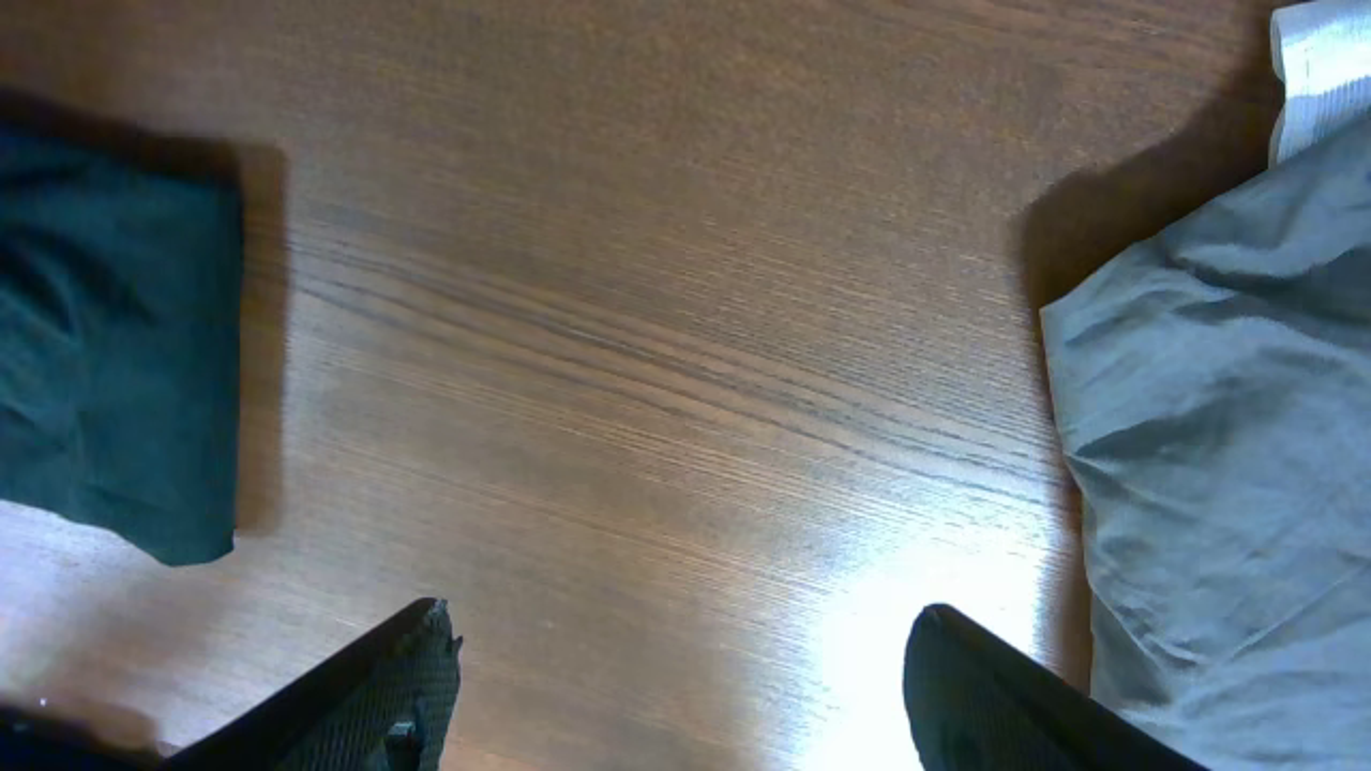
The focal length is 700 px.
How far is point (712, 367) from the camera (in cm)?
30.4
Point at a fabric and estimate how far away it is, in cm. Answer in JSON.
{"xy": [121, 236], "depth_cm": 29.5}
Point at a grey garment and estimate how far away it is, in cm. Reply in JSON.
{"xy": [1207, 339], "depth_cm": 23.7}
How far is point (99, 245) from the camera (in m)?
0.297
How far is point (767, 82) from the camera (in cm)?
27.0
